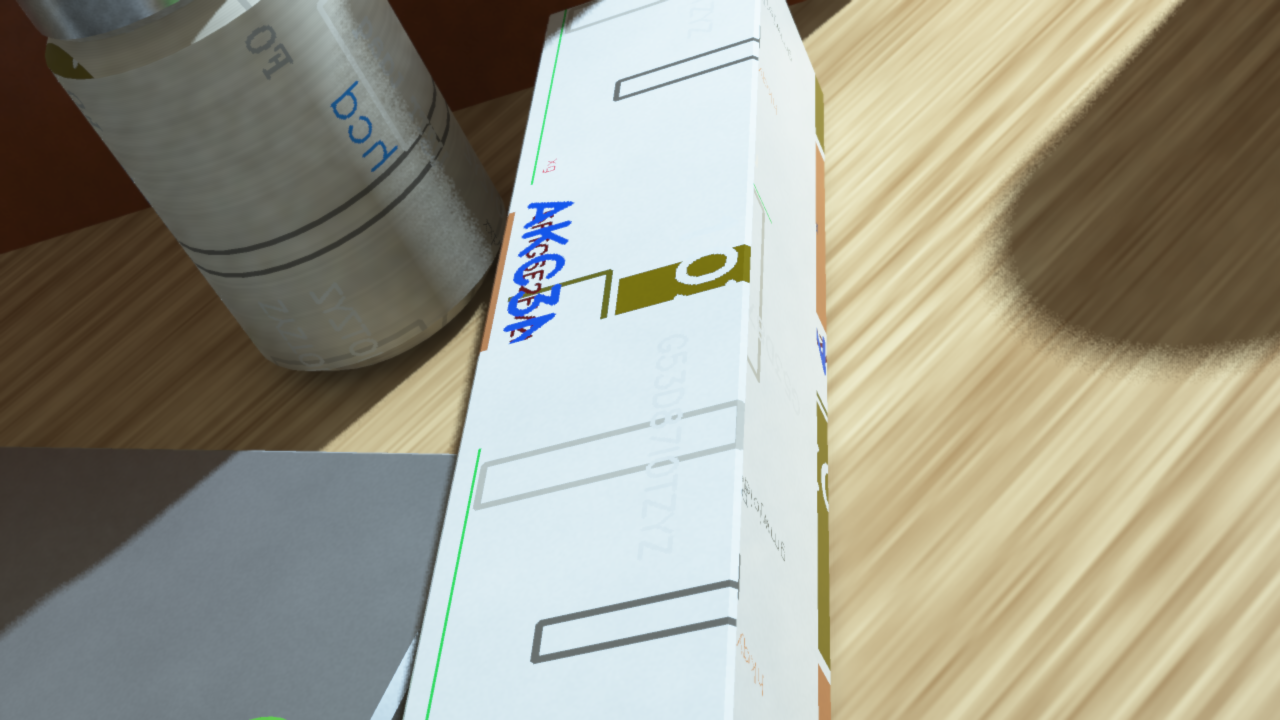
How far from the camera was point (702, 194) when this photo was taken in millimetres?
282

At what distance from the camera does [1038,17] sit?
34.9cm

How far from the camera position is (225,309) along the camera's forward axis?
1.296ft

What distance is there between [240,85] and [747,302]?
0.354 feet

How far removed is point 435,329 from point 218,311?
0.232 ft

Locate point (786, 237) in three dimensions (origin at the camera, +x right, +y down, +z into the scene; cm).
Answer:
(2.5, -2.1, 29.3)

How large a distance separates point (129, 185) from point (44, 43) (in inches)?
1.73

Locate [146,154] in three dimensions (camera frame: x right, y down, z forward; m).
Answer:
(-0.091, -0.038, 0.317)

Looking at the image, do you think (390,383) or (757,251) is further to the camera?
(390,383)

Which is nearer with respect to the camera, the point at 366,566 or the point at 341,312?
the point at 366,566

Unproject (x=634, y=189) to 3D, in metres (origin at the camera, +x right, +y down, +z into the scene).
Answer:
(-0.001, -0.029, 0.291)

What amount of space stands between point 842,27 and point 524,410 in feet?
0.508

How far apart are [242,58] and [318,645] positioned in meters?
0.104

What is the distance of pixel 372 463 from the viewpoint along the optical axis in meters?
0.310

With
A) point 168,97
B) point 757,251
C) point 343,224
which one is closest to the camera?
point 757,251

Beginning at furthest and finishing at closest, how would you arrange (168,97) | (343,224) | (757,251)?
(343,224) → (168,97) → (757,251)

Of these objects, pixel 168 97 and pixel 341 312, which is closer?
pixel 168 97

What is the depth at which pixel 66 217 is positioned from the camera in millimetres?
453

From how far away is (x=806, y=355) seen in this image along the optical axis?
28.5 cm

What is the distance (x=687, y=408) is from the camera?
0.245 metres

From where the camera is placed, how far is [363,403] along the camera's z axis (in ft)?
1.136

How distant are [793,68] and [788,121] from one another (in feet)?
0.070

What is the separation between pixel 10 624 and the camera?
1.047ft
